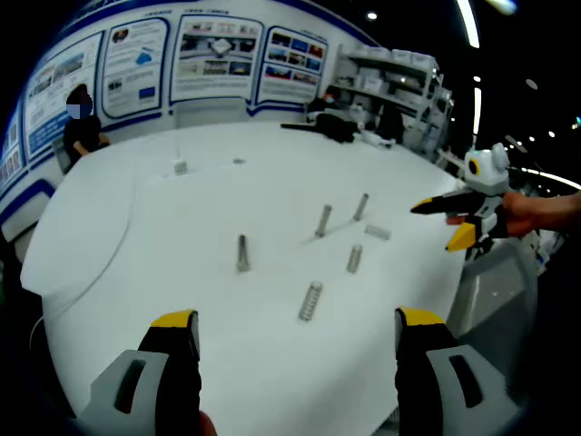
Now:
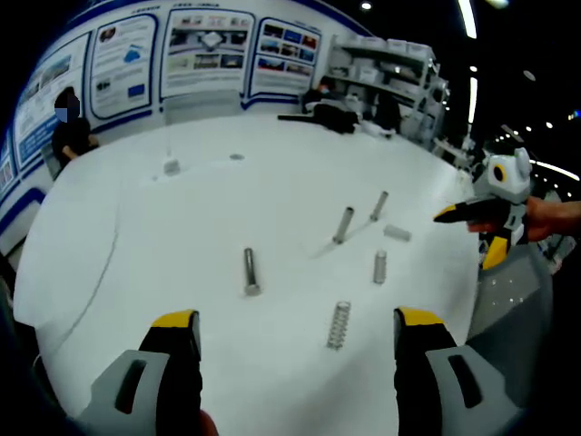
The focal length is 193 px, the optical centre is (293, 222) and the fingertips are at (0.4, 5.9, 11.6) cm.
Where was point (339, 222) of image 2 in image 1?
[319, 218]
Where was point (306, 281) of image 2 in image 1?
[287, 264]
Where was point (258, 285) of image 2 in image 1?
[248, 263]
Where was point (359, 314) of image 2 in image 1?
[331, 295]
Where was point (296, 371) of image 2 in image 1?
[276, 346]
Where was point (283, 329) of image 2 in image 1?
[264, 300]
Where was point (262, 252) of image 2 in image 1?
[254, 240]
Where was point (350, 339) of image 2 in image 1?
[320, 315]
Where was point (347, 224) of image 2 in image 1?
[326, 220]
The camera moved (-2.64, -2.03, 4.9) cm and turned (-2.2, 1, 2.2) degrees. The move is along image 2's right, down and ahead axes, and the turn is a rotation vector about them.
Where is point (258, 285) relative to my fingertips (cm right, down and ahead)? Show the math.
Same point in image 1: (248, 263)
Lens distortion: small
Corrected for the turn = (248, 263) rotated by (2.2, -1, -2.2) degrees = (246, 257)
Parallax in y = 257 - 285 = -28 px
Pixels from centre = 257 - 222 = 35 px
Depth = (focal length * move down - pixels from centre * move ahead) / parallax = (193 * (-2.03) - 35 * 4.9) / (-28) = (-391.79 - 171.5) / (-28) = -563.29 / (-28) = 20.1 cm
Right of the camera ≈ -3.9 cm
Down from the camera ≈ 7.0 cm
Offset = (right, down, depth) - fingertips = (-3.9, 7.0, 20.1) - (0.4, 5.9, 11.6) = (-4.3, 1.1, 8.5) cm
Between the fingers? no
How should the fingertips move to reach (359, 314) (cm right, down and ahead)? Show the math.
Same point in image 1: (331, 295)
Lens distortion: too large to triangulate
Depth ≈ 19.1 cm
Right of the camera ≈ 7.4 cm
Down from the camera ≈ 10.5 cm
Offset = (right, down, depth) - fingertips = (7.4, 10.5, 19.1) - (0.4, 5.9, 11.6) = (7.0, 4.6, 7.5) cm
Between the fingers? no
